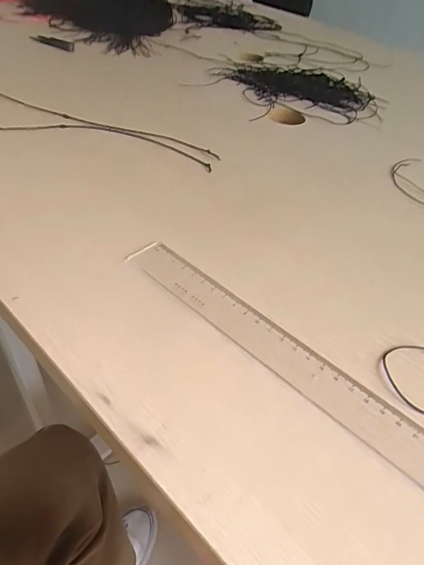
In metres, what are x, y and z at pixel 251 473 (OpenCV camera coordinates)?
(0.019, 0.092, 0.192)

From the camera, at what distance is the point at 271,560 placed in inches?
6.59

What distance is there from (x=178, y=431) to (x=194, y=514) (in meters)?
0.038

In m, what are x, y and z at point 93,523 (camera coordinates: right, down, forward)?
(-0.125, 0.254, 0.422)

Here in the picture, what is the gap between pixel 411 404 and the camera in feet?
0.755

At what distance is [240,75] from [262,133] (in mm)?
190

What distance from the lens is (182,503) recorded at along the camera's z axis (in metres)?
0.180

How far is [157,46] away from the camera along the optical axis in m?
0.687

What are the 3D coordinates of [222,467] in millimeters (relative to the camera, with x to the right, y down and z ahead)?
(5, 89, 193)

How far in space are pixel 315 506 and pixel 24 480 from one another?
0.323 meters

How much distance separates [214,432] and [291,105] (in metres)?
0.484

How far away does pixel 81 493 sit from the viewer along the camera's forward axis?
41.2 cm

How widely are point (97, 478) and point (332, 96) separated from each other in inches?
23.11

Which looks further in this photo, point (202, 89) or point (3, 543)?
point (202, 89)

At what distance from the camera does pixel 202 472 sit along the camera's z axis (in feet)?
0.625

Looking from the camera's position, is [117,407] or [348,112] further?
[348,112]

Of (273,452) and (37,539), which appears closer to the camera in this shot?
(273,452)

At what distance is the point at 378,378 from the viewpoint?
24.0 cm

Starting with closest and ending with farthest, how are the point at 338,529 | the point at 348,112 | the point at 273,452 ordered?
1. the point at 338,529
2. the point at 273,452
3. the point at 348,112

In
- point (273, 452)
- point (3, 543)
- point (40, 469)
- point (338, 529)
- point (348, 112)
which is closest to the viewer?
point (338, 529)

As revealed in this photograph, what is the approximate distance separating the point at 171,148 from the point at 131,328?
0.790 ft

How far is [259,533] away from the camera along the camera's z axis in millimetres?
174

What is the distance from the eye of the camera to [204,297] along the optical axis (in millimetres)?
270
